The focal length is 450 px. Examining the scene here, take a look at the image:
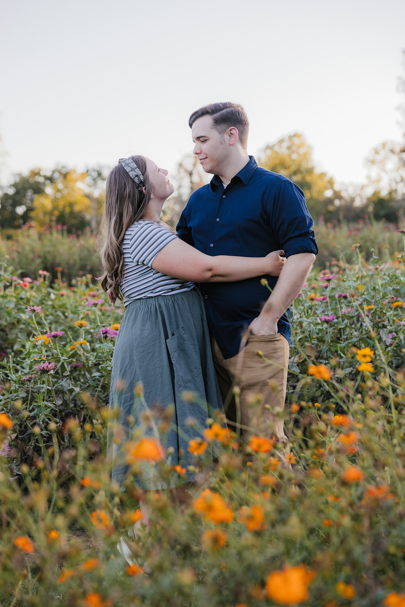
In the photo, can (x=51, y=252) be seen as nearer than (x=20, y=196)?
Yes

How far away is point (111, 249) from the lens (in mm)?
2117

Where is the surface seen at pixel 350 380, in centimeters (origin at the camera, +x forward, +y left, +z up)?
(288, -94, -49)

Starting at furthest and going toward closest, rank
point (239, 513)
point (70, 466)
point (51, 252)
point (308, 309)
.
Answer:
1. point (51, 252)
2. point (308, 309)
3. point (70, 466)
4. point (239, 513)

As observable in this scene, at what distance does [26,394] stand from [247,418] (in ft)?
4.26

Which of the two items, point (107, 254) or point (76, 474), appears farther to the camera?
point (107, 254)

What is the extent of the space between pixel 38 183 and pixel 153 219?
34113 mm

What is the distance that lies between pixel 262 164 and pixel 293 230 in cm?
3071

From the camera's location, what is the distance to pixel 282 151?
31641mm

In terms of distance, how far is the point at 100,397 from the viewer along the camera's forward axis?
2797mm

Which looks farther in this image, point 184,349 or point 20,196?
point 20,196

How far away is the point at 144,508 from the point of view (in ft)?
5.93

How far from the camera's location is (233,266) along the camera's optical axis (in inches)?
80.4

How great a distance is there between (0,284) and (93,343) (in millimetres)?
1496

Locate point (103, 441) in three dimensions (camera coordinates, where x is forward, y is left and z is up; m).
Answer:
(2.47, 0.54, -0.75)

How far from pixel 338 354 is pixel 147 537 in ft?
6.59

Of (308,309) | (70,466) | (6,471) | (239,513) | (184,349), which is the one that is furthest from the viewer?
(308,309)

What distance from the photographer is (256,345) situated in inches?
82.2

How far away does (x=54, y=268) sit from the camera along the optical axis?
766cm

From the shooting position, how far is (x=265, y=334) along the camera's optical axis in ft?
6.82

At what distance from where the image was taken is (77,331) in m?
3.43

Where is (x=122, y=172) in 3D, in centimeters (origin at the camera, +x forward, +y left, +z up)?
(214, 38, 62)

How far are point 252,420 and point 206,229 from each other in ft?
3.26
